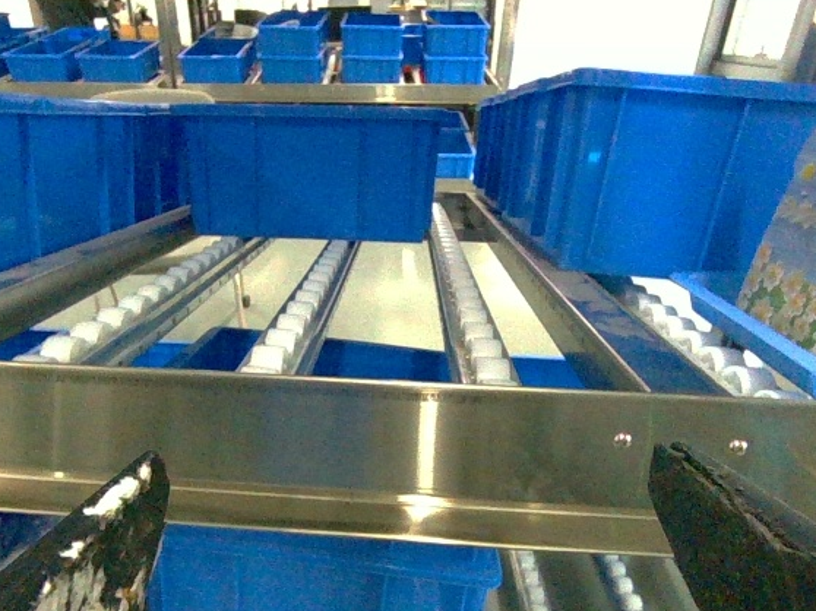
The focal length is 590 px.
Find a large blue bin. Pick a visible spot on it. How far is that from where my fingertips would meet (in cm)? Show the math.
Where the fingertips would meet: pixel (418, 464), depth ~ 10.0 cm
Large blue bin: pixel (651, 176), depth ~ 51.6 cm
Forward = object depth - fingertip depth = 51.6 - 10.0 = 41.6 cm
Right of the fingertips ~ 24.1 cm
Down from the fingertips ~ -15.9 cm
Distance = sqrt(forward**2 + right**2 + down**2) = sqrt(41.6**2 + 24.1**2 + (-15.9)**2) = 50.6 cm
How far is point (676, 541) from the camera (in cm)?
9.5
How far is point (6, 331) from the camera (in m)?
0.46
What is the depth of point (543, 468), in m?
0.32
